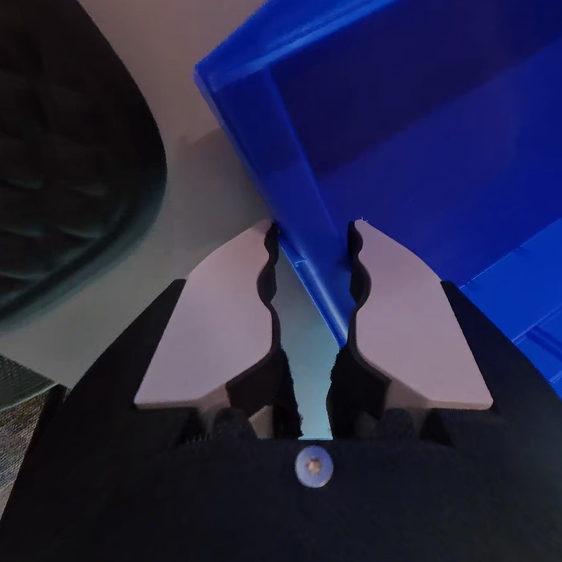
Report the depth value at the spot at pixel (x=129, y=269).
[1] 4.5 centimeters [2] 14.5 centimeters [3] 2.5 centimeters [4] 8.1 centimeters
2
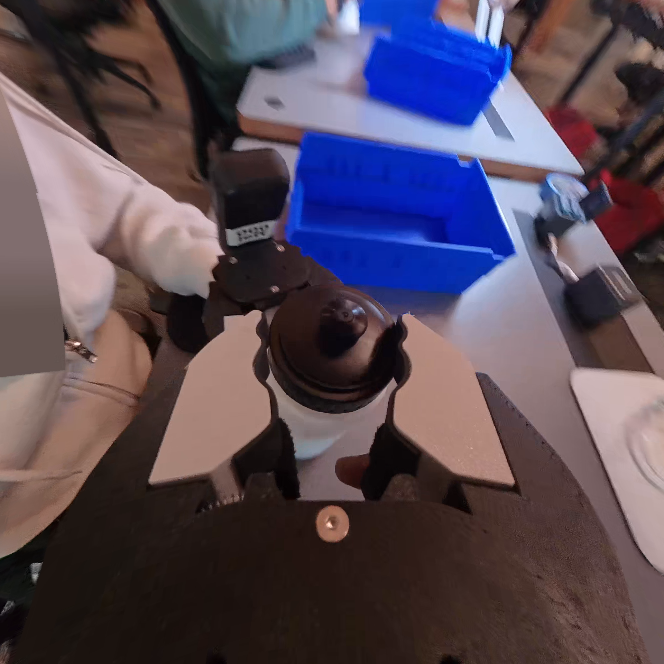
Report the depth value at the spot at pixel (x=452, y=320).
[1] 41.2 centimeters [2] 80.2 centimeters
1
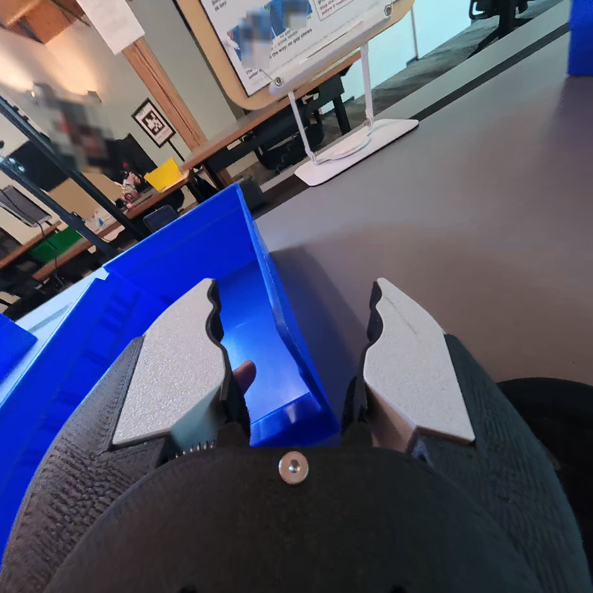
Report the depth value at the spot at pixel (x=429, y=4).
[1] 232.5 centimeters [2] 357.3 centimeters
2
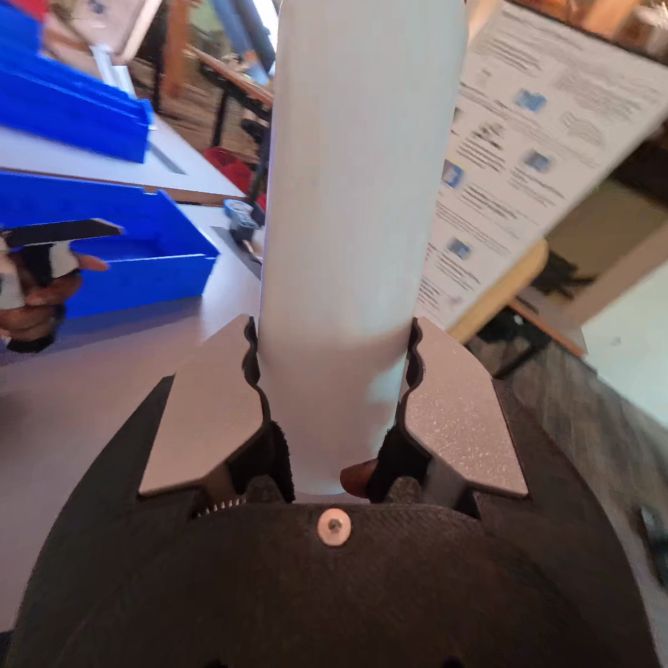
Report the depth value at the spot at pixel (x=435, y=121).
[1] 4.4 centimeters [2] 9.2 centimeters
2
